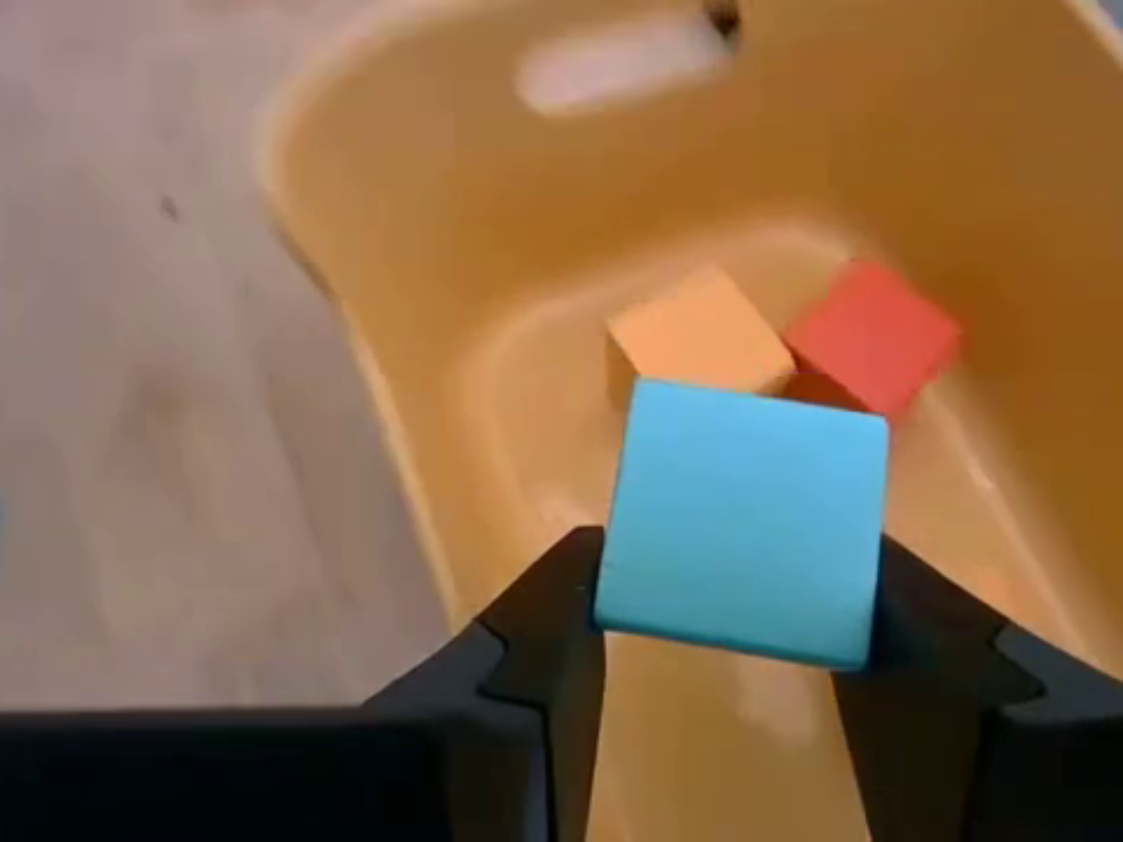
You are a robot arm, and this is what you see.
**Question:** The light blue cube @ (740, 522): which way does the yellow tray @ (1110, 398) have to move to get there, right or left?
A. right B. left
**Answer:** B. left

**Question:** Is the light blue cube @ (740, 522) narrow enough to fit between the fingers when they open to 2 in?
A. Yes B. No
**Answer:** A. Yes

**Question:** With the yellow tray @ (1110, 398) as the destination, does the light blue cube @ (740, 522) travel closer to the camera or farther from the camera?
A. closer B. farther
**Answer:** B. farther

